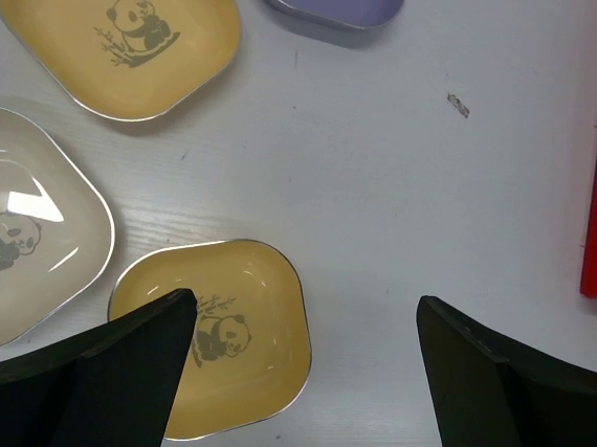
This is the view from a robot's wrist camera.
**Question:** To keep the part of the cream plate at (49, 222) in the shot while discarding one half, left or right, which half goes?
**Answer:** right

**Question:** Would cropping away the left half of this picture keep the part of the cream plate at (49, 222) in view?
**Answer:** no

